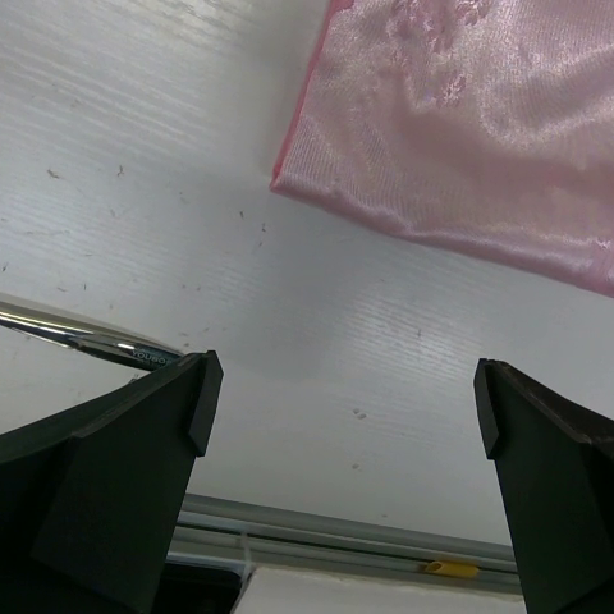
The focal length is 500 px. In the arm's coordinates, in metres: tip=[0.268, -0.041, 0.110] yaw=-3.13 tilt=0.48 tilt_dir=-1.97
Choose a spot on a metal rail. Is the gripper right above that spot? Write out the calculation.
Metal rail: pixel (340, 530)
Where the gripper would land: (310, 256)
Gap right in the picture ≈ 0.013 m
Gap up in the picture ≈ -0.196 m
Picture right, in the arm's axes = (cos(yaw), sin(yaw)) = (cos(-3.13), sin(-3.13)) = (-1.000, -0.012)
Picture up, in the arm's axes = (-sin(yaw), cos(yaw)) = (0.012, -1.000)
Move = gap right · picture right + gap up · picture up = 0.013 · (-1.000, -0.012) + (-0.196) · (0.012, -1.000) = (-0.015, 0.196) m
New position = tip + move = (0.268, -0.041) + (-0.015, 0.196) = (0.253, 0.155) m
Length of the move = √((-0.015)² + 0.196²) = 0.197 m
Lined up (within 0.02 m)? 0.197 ≥ 0.02, so no
